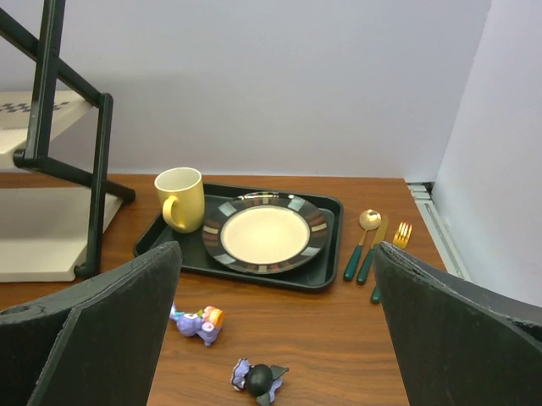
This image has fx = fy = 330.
- Need the closer of the spot at pixel (x=194, y=260) and the spot at pixel (x=308, y=203) to the camera.
- The nearer one is the spot at pixel (x=194, y=260).
- Range to the spot at pixel (x=103, y=352) (meters)?
- 0.085 meters.
- What's the range from the camera to the spot at pixel (x=316, y=36) (meters)?
- Estimated at 0.610 meters.
